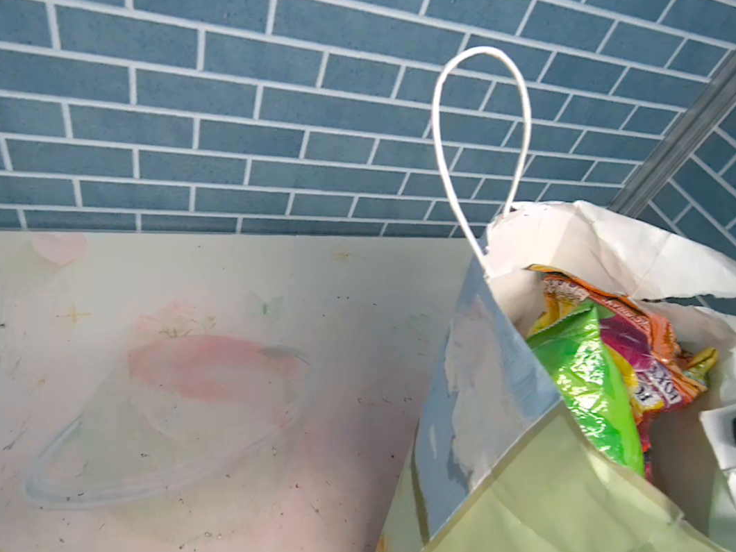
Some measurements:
Which object, the spot at (211, 347) or the spot at (652, 146), has more distance to the camera?
=> The spot at (652, 146).
How much distance separates the camera from the spot at (263, 162)? Roughly is fine.
=> 55 cm.
Say whether the spot at (13, 12) is located less than 80 cm from the camera that shot this. (Y/N)
=> Y.
How do the spot at (551, 205) and the spot at (195, 57) compare, which is closer to the camera?
=> The spot at (551, 205).
Find the real distance, not the image one, between the spot at (211, 347) and the spot at (263, 162). Roughly is fine.
=> 22 cm.
distance camera the spot at (233, 37)
Roughly is fine.
=> 45 cm.
